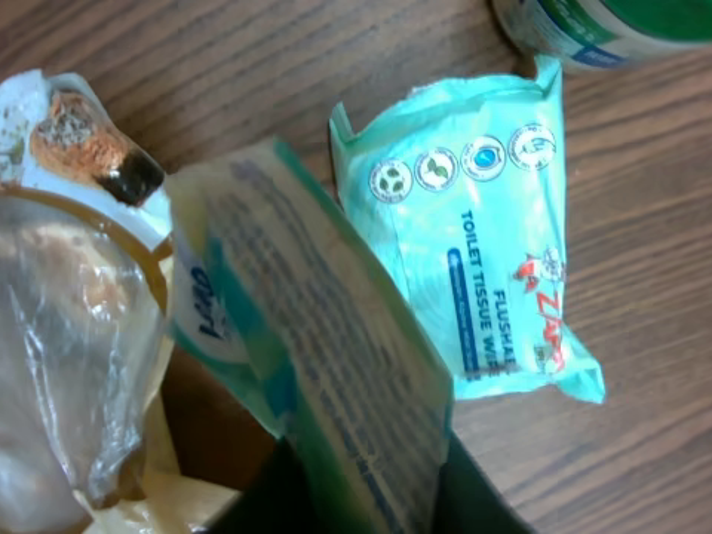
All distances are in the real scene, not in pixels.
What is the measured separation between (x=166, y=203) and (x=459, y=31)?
0.11 meters

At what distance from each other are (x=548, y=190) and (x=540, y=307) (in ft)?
0.12

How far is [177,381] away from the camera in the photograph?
7.76 inches

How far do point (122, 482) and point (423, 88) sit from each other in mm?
158

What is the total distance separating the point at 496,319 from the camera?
0.524ft

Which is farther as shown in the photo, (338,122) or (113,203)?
(338,122)

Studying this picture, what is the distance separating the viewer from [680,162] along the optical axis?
180 millimetres

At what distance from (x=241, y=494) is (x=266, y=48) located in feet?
0.48

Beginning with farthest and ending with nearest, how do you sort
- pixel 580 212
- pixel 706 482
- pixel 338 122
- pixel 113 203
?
1. pixel 706 482
2. pixel 580 212
3. pixel 338 122
4. pixel 113 203

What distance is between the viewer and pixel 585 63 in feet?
0.47

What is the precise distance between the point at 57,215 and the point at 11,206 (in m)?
0.01

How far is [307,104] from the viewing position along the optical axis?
0.561ft

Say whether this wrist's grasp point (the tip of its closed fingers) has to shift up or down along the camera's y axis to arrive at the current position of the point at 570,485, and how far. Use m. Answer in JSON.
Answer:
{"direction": "down", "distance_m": 0.066}

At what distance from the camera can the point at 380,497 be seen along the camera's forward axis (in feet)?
0.23

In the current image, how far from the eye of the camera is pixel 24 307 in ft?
0.46

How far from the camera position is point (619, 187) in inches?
7.15

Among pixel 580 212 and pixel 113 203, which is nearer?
pixel 113 203

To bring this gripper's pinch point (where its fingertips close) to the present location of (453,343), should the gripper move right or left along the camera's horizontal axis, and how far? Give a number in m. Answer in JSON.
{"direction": "right", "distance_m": 0.031}

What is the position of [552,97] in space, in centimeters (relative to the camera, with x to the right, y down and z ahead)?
(6.1, -5.3, 14.8)

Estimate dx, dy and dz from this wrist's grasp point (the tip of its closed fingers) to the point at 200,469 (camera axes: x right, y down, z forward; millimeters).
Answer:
(-68, 53, 112)

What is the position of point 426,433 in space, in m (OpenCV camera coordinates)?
(0.011, 0.027, 0.077)

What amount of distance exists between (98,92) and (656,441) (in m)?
0.27

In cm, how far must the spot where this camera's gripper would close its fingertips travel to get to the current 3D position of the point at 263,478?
3.2

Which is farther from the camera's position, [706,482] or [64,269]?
[706,482]

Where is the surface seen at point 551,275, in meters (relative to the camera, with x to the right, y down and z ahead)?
(0.064, 0.003, 0.155)

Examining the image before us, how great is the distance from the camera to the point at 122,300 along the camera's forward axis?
13.9 cm

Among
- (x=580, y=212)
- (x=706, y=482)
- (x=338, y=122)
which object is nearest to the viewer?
(x=338, y=122)
